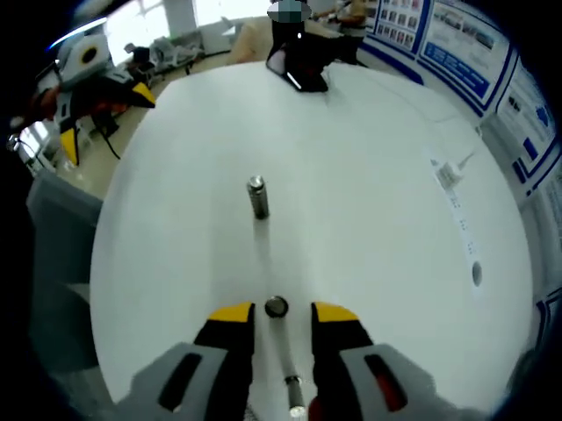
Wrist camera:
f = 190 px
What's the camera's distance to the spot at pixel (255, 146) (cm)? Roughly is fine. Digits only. 24
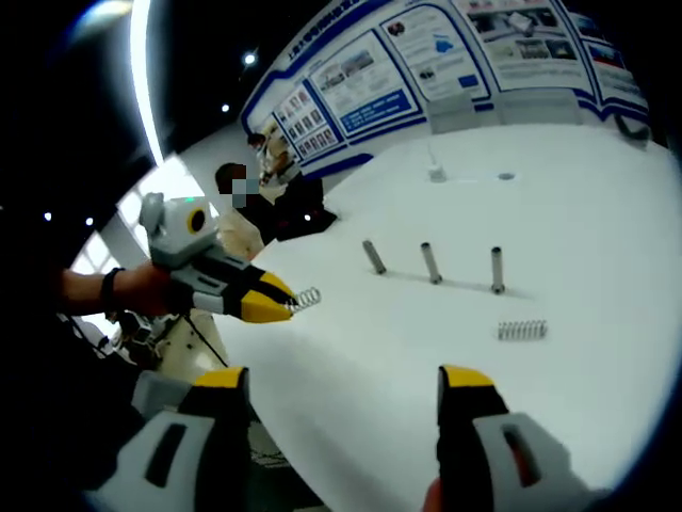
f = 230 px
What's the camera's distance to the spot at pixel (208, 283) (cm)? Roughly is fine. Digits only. 19
